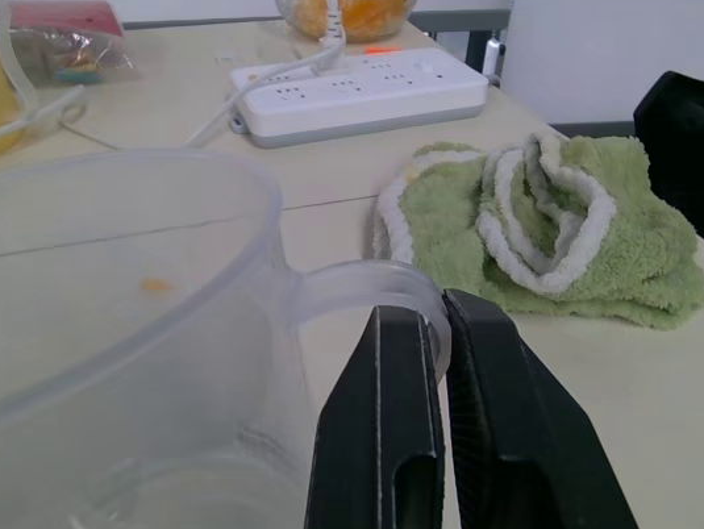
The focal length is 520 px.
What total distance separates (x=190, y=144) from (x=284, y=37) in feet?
0.784

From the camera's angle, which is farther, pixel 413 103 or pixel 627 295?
pixel 413 103

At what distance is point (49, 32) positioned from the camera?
0.422 m

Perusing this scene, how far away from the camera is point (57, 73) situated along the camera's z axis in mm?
428

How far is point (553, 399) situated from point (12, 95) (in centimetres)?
42.8

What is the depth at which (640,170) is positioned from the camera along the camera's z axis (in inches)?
10.79

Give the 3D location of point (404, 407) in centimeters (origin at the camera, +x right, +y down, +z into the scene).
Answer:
(0.6, 1.7, 6.4)

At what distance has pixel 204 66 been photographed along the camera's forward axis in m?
0.468

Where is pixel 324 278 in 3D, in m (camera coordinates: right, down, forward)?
(-0.006, 0.003, 0.109)

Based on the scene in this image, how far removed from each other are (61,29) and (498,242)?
41.1cm

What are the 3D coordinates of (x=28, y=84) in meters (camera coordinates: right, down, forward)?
(-0.240, -0.134, 0.379)

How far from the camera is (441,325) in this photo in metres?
0.084

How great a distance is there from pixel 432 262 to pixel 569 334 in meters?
0.070

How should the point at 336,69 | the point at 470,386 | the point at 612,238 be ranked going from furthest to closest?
1. the point at 336,69
2. the point at 612,238
3. the point at 470,386

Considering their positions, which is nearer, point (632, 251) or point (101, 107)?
point (632, 251)

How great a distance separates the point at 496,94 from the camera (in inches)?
17.86

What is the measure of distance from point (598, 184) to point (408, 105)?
195 millimetres

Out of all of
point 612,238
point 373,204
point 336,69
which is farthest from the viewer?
point 336,69

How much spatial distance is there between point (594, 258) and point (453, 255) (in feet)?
0.189

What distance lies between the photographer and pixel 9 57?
0.357 meters

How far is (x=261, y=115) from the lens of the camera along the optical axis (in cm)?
34.8

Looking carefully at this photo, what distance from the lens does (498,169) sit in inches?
10.56

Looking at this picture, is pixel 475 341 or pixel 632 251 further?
pixel 632 251
